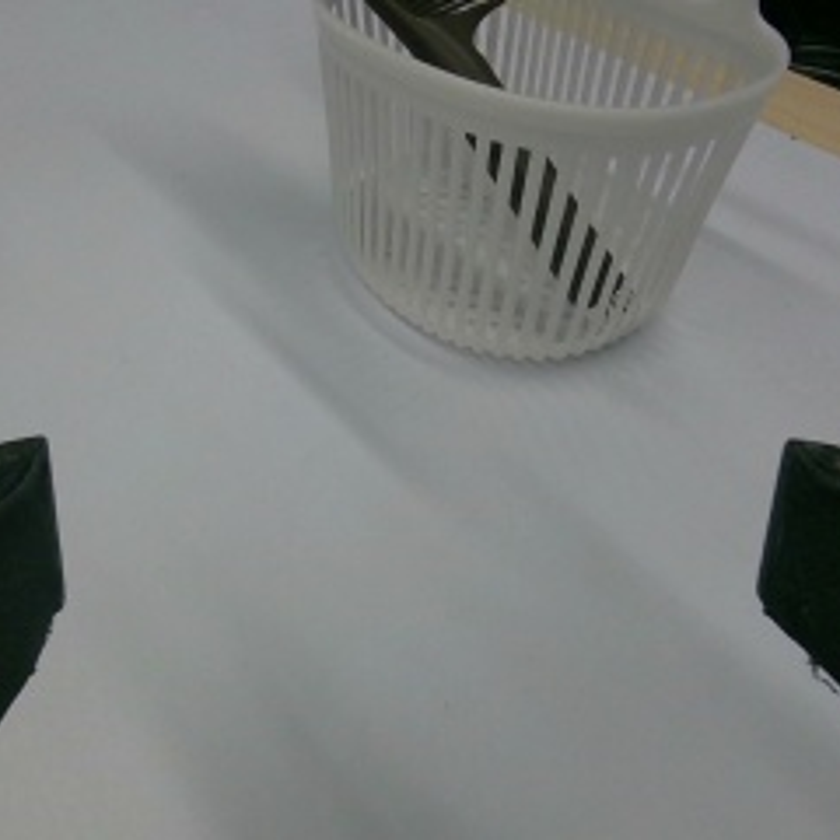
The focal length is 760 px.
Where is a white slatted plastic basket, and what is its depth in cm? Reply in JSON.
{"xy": [638, 78], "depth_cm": 24.5}
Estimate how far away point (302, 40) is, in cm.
41.6
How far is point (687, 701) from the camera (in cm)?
18.3
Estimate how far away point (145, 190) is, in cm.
32.8
